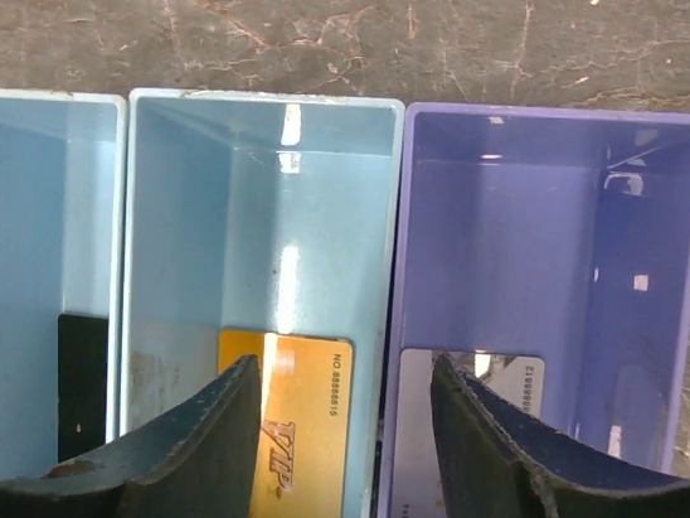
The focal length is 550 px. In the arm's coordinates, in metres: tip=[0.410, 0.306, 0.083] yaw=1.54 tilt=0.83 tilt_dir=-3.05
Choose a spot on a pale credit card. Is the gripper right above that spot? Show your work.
Pale credit card: at (513, 374)
Where the gripper would land: (369, 337)
Offset right in the picture ≈ 0.054 m
Offset up in the picture ≈ -0.014 m
Picture right, in the arm's axes = (cos(yaw), sin(yaw)) = (cos(1.54), sin(1.54)) = (0.031, 1.000)
Picture up, in the arm's axes = (-sin(yaw), cos(yaw)) = (-1.000, 0.031)
Move = offset right × picture right + offset up × picture up = 0.054 × (0.031, 1.000) + (-0.014) × (-1.000, 0.031) = (0.016, 0.054) m
Goal = tip + move = (0.410, 0.306) + (0.016, 0.054) = (0.426, 0.360) m
Length of the move = √(0.016² + 0.054²) = 0.056 m
Lined up (within 0.02 m)? 0.056 ≥ 0.02, so no
